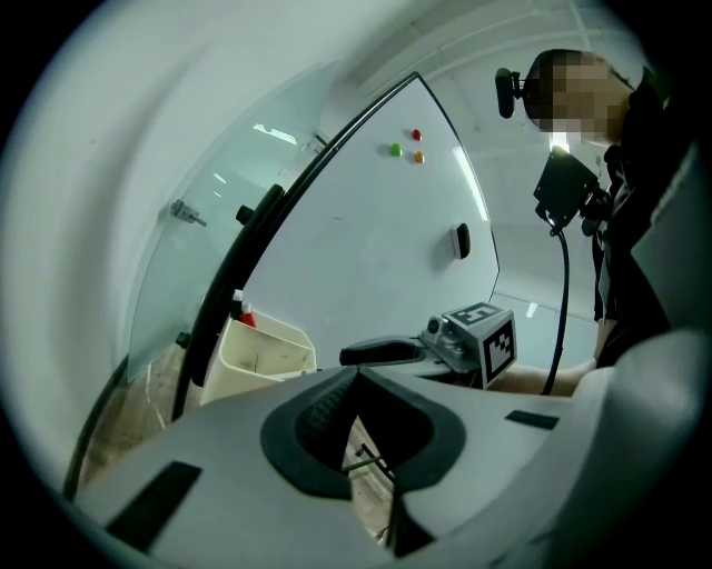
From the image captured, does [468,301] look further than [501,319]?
Yes

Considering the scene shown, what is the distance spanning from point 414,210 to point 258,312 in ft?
1.207

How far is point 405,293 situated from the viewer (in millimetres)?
391

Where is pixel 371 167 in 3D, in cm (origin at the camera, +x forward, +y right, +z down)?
(27.0, 2.8, -21.3)

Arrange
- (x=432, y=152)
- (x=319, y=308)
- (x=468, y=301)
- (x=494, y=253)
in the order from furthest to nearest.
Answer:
(x=494, y=253) → (x=468, y=301) → (x=432, y=152) → (x=319, y=308)

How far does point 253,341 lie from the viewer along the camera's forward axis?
0.179 metres

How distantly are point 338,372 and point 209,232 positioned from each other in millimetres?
1437

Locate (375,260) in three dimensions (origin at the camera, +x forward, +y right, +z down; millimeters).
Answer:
(321, 39, -45)

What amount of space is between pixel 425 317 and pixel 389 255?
0.802ft

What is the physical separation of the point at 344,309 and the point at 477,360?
8.78 inches

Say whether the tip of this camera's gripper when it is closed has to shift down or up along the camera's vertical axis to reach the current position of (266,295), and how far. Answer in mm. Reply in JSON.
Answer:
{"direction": "up", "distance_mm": 37}

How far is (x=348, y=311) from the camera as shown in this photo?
31.2 centimetres

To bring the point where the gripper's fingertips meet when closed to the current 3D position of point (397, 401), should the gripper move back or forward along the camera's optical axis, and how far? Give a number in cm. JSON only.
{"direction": "back", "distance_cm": 4.1}

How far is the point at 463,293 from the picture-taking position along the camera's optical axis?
0.599 metres

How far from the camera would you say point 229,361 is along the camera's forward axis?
0.165m

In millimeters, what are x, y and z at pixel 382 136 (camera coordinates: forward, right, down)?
(266, 52, -291)

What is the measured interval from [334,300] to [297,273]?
0.080 metres

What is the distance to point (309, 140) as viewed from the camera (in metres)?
1.386

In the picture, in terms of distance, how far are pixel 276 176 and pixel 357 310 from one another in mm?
1571

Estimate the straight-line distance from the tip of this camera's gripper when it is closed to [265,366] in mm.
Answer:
160

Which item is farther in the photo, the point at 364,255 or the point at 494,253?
the point at 494,253

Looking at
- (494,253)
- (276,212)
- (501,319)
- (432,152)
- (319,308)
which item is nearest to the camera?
(501,319)

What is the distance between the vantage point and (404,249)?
1.174 feet

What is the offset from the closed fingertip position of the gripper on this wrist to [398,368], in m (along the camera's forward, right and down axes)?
(0.034, 0.032, 0.026)

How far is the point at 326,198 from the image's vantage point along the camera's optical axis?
9.57 inches

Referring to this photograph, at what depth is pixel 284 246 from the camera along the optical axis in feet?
0.744

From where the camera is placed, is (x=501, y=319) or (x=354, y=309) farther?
(x=354, y=309)
